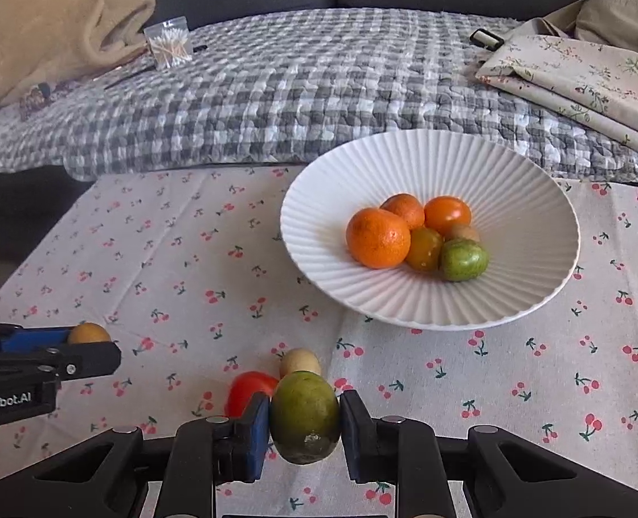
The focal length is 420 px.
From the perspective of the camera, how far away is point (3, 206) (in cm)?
70.4

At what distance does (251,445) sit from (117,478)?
0.114 feet

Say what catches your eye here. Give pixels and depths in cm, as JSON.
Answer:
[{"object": "white ribbed plate", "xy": [522, 172], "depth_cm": 31.6}, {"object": "beige blanket", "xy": [9, 31], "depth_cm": 78.8}, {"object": "green fruit", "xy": [462, 259], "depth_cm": 26.0}]

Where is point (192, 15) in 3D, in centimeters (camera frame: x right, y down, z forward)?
(-29.6, -59.3, 87.0)

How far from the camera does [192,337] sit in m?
0.295

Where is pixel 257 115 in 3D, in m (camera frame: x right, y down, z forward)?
(-0.066, -0.157, 0.443)

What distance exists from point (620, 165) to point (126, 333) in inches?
17.85

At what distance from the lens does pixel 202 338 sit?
29.2 cm

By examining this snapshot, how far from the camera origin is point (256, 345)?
0.917 feet

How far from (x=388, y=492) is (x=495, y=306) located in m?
0.121

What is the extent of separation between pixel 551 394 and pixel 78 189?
63.1 cm

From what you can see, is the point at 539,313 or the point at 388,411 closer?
the point at 388,411

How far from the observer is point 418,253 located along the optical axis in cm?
28.4

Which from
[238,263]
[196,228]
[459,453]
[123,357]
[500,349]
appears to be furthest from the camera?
[196,228]

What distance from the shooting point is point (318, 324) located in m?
0.284

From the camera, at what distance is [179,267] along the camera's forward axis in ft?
1.158

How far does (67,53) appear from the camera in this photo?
0.815 meters

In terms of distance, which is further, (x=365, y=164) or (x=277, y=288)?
(x=365, y=164)
